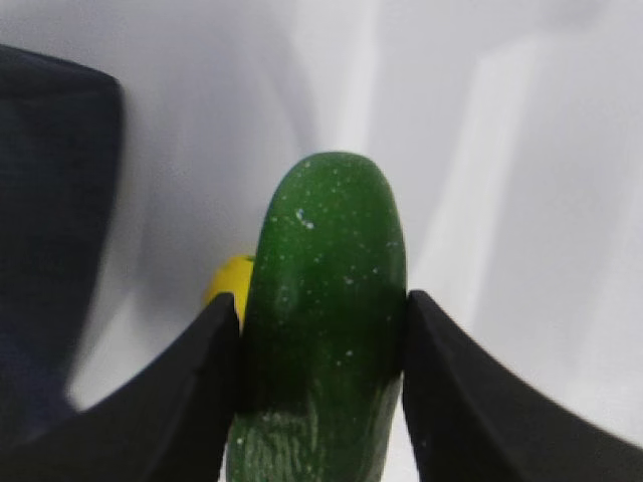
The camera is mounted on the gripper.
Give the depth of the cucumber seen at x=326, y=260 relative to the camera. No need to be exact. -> 11 centimetres
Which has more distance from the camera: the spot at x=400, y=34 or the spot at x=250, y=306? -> The spot at x=400, y=34
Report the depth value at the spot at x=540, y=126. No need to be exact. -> 23 centimetres
